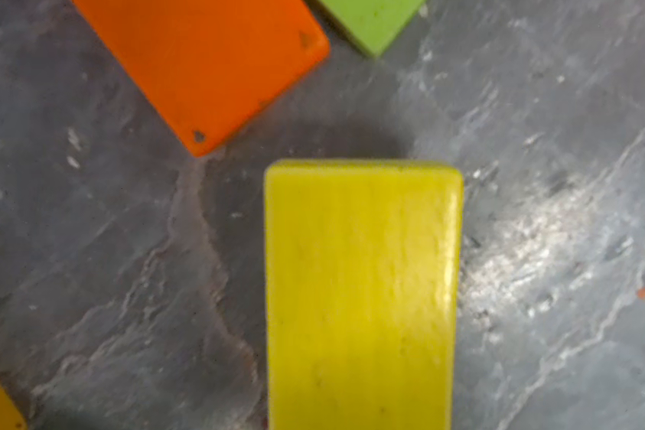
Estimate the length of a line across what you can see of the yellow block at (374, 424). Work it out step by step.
Physical span: about 2.7 cm
Endpoints: (271, 424), (449, 424)
Span in pixels = 449 - 271 = 178 px
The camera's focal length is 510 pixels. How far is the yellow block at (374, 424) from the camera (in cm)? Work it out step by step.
Depth = focal length * physical span / span in pixels = 510 * 2.7 / 178 = 7.7 cm
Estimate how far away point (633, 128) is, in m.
0.10
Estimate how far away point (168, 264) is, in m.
0.10
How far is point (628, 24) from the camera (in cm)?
9.3
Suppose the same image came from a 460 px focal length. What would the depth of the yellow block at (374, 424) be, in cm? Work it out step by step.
Depth = focal length * physical span / span in pixels = 460 * 2.7 / 178 = 7.0 cm
